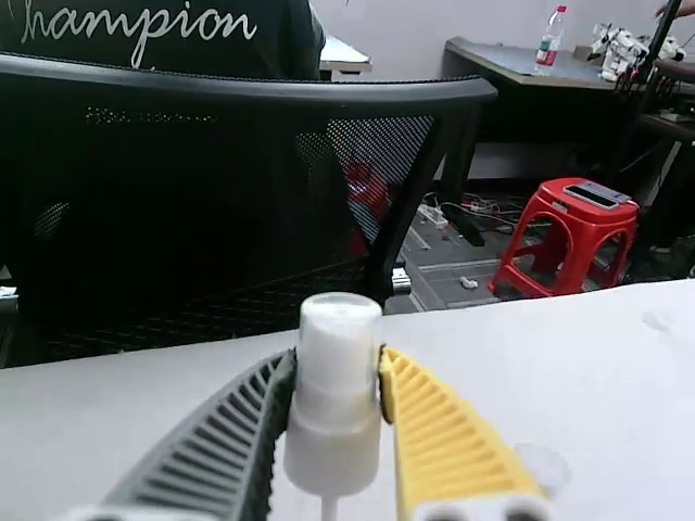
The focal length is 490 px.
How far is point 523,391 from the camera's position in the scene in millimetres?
378

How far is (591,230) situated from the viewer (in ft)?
4.171

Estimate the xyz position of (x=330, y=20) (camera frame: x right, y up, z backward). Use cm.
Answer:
(-5.6, 85.6, -172.8)

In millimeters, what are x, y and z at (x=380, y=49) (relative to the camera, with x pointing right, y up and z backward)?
(126, 799, -1831)

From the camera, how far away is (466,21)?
6.075 ft

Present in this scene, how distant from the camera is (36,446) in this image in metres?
0.308

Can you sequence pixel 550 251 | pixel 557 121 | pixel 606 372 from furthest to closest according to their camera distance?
pixel 557 121 > pixel 550 251 > pixel 606 372

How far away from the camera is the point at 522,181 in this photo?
2226 mm

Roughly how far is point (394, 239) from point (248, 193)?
0.175 metres

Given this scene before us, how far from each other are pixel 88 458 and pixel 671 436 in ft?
1.296

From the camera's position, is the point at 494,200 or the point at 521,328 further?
the point at 494,200

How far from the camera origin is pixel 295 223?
493mm

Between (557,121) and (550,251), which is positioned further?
(557,121)

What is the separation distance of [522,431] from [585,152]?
2.046m

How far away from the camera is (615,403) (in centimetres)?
37.2

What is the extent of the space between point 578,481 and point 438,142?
0.966 feet

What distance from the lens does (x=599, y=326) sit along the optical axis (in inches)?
17.59

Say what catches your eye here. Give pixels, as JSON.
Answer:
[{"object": "thin tube", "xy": [326, 508]}]
